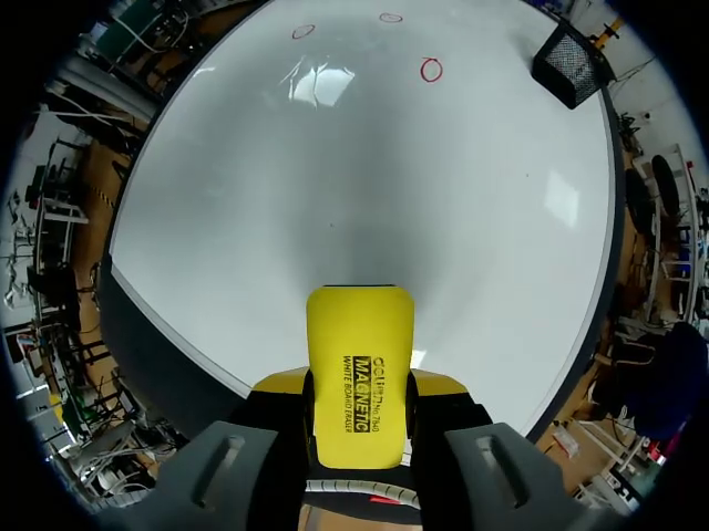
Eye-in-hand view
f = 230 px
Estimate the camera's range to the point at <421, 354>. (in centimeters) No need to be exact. Maybe 17 cm.
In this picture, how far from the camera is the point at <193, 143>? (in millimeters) 173 mm.
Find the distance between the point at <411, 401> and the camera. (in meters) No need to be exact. Estimated at 0.09 m.
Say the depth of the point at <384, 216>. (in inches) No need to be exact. Looks like 7 in.
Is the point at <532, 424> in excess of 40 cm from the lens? nope
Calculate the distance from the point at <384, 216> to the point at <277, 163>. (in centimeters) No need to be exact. About 10 cm apart.
